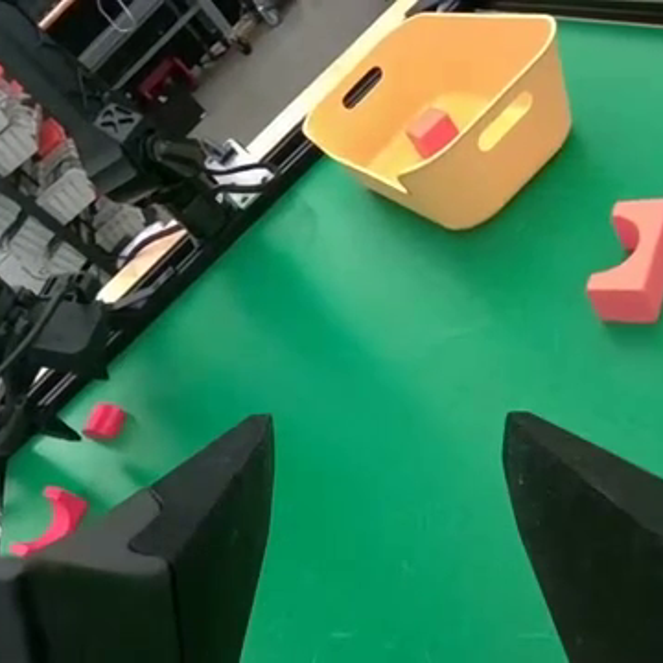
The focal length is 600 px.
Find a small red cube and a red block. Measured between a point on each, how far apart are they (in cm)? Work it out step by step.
Small red cube: at (107, 417), depth ~ 56.2 cm
Red block: at (627, 288), depth ~ 29.7 cm
Gap across the image ~ 37.1 cm
Depth gap = 56.2 - 29.7 = 26.5 cm
Straight-line distance = sqrt(gap across the image**2 + depth gap**2) = sqrt(37.1**2 + 26.5**2) = 45.6 cm
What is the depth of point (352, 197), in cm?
55.5
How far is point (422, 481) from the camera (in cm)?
33.8
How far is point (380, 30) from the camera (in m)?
0.712
